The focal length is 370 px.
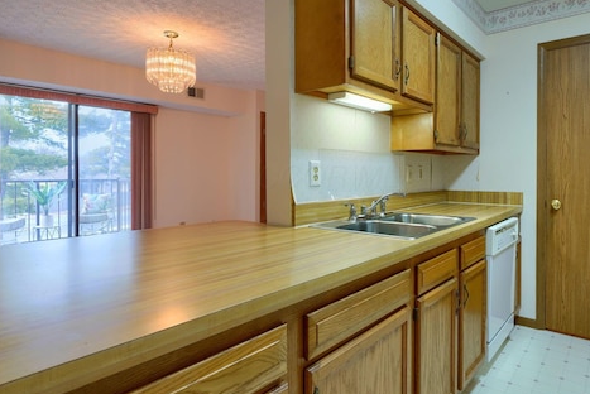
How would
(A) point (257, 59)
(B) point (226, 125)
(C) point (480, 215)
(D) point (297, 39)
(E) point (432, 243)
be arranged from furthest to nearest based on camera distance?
(B) point (226, 125) > (A) point (257, 59) > (C) point (480, 215) > (D) point (297, 39) > (E) point (432, 243)

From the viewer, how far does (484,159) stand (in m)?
2.64

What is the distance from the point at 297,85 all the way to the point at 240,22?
162 cm

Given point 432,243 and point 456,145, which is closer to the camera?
point 432,243

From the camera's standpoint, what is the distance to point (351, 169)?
1959 mm

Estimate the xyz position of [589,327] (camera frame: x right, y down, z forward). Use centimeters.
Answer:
(192, 85, 223)

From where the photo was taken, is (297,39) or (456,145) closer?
(297,39)

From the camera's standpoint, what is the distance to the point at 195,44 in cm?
347

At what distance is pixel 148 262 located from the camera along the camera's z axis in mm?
1037

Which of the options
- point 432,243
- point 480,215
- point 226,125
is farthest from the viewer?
point 226,125

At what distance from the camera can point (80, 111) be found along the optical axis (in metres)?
4.47

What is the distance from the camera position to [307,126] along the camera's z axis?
1.69 m

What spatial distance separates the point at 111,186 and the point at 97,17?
8.17 ft

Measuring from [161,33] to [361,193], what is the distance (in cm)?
233

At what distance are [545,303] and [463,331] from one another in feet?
4.06

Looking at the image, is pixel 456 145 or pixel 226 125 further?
pixel 226 125

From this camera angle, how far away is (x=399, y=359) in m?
1.22

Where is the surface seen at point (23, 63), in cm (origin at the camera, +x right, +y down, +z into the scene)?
(-244, -123, 359)

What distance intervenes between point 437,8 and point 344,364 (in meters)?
1.88

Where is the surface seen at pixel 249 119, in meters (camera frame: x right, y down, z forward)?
(-0.65, -1.17, 5.53)

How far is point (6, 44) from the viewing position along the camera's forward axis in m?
3.50

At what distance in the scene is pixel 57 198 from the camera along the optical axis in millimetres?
4449

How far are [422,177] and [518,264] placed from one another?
898mm
